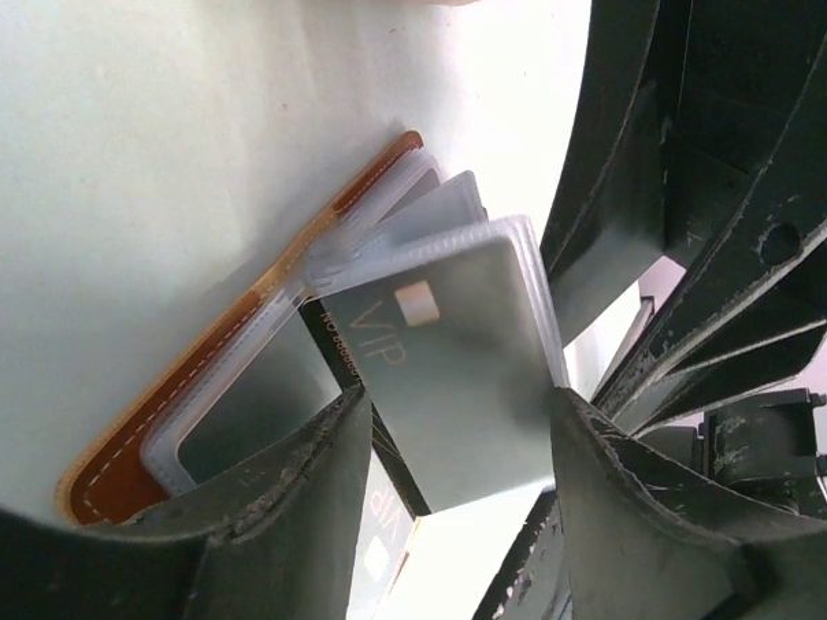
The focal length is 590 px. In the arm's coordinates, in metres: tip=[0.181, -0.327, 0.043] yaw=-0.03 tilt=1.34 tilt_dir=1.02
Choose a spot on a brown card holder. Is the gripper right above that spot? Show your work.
Brown card holder: at (110, 489)
Where the gripper would land: (412, 401)
Offset right in the picture ≈ -0.066 m
Offset up in the picture ≈ -0.016 m
Picture right, in the arm's axes = (cos(yaw), sin(yaw)) = (cos(-0.03), sin(-0.03)) = (1.000, -0.030)
Picture up, in the arm's axes = (-sin(yaw), cos(yaw)) = (0.030, 1.000)
Move = offset right · picture right + offset up · picture up = -0.066 · (1.000, -0.030) + (-0.016) · (0.030, 1.000) = (-0.066, -0.014) m
New position = tip + move = (0.181, -0.327) + (-0.066, -0.014) = (0.115, -0.341) m
Length of the move = √((-0.066)² + (-0.014)²) = 0.067 m
Lined up (within 0.02 m)? 0.067 ≥ 0.02, so no
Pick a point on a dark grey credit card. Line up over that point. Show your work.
Dark grey credit card: at (436, 325)
Where the gripper would land: (412, 401)
Offset right in the picture ≈ -0.006 m (measured in the arm's xy plane; from this camera angle, the point appears right of the landing spot)
Offset up in the picture ≈ 0.019 m
Picture right, in the arm's axes = (cos(yaw), sin(yaw)) = (cos(-0.03), sin(-0.03)) = (1.000, -0.030)
Picture up, in the arm's axes = (-sin(yaw), cos(yaw)) = (0.030, 1.000)
Move = offset right · picture right + offset up · picture up = -0.006 · (1.000, -0.030) + 0.019 · (0.030, 1.000) = (-0.005, 0.019) m
New position = tip + move = (0.181, -0.327) + (-0.005, 0.019) = (0.176, -0.308) m
Length of the move = √((-0.005)² + 0.019²) = 0.01965 m
Lined up to begin with (within 0.02 m)? 0.01965 < 0.02, so yes
